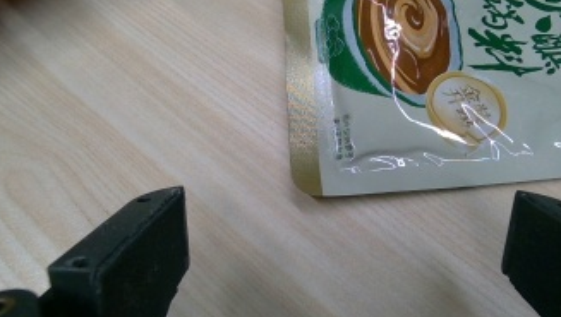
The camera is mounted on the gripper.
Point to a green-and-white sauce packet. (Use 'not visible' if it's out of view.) [477, 65]
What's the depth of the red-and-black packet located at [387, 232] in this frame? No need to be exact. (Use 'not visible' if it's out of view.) not visible
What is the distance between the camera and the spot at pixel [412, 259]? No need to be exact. approximately 112 mm
